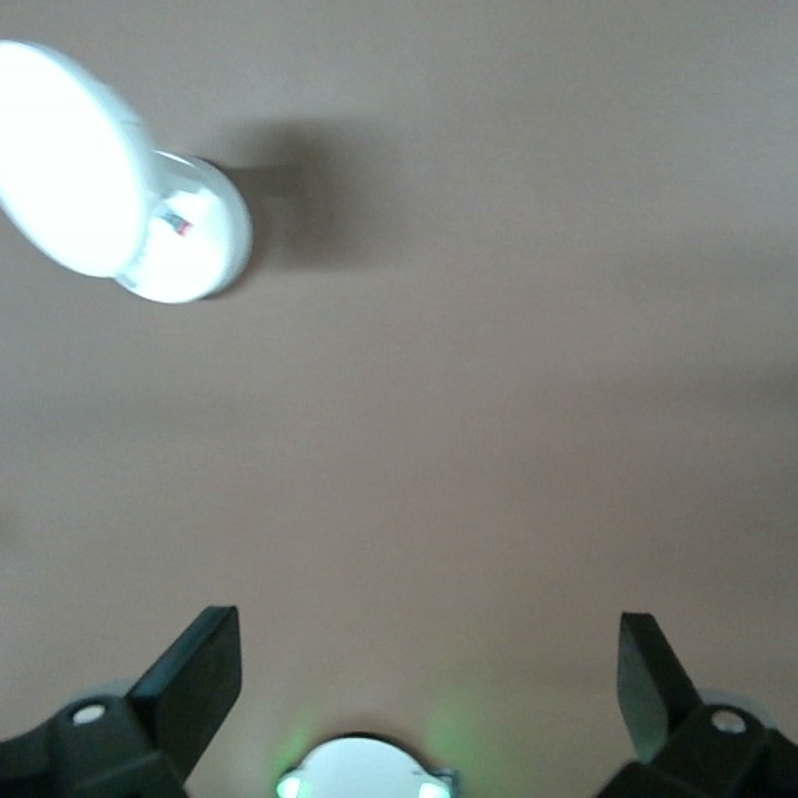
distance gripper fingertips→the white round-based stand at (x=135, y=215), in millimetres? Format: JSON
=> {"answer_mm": 277}
